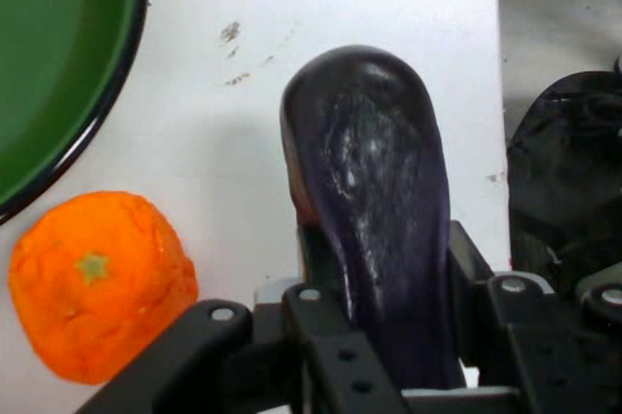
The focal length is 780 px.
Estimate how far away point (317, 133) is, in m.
0.186
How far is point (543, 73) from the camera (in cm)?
89.7
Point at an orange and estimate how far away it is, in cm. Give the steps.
Location: (100, 284)
Edge pixels: (29, 341), (165, 217)
Size in the image = sqrt((165 - 29)^2 + (341 - 217)^2) = 184 px
Physical size ≈ 5.8 cm
Depth = focal length * physical size / size in the image = 780 * 5.8 / 184 = 24.6 cm
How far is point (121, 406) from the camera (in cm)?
11.6
